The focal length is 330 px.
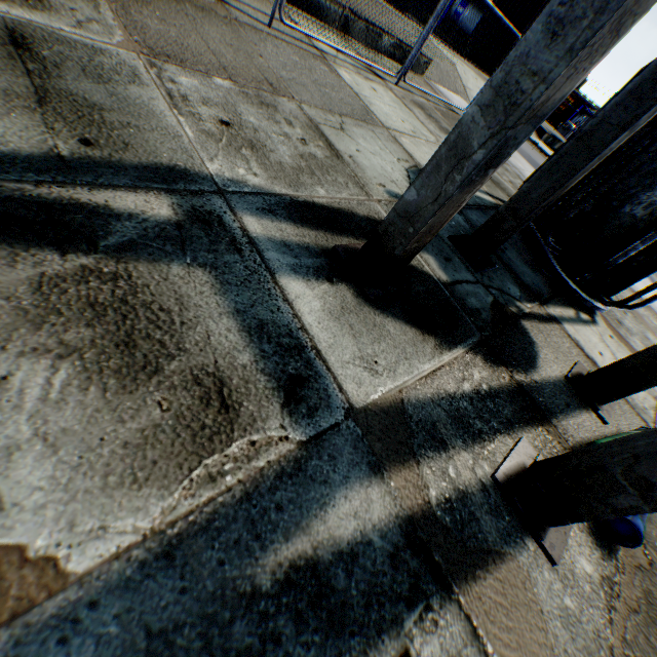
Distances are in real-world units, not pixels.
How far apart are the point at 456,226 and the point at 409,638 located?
4580 mm

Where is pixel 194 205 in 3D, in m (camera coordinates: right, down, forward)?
(-0.96, -0.88, 2.36)

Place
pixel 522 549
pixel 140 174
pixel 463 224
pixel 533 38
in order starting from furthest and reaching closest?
1. pixel 463 224
2. pixel 140 174
3. pixel 522 549
4. pixel 533 38

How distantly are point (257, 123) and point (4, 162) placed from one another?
2360 mm

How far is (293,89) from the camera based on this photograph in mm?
4590

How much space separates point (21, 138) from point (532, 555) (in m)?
4.07

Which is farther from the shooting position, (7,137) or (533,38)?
(7,137)

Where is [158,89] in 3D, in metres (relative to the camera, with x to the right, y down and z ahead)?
(-1.53, -2.15, 2.96)

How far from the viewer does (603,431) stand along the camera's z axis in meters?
3.46

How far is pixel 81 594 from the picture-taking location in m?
1.09

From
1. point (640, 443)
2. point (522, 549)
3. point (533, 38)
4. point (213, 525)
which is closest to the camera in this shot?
point (213, 525)

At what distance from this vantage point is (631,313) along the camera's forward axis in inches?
275

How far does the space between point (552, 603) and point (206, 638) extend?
2024mm

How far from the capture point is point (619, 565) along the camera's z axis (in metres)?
2.44

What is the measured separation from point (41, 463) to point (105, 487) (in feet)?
0.78

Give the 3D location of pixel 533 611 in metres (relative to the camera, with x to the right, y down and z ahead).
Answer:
(1.17, 1.62, 1.88)

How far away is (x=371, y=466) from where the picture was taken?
6.18 feet

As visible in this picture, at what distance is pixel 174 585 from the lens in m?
1.21

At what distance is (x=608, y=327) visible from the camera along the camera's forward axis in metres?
5.59

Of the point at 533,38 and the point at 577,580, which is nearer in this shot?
the point at 533,38

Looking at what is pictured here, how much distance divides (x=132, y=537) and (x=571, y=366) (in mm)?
4575

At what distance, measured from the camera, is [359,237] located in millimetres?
3242
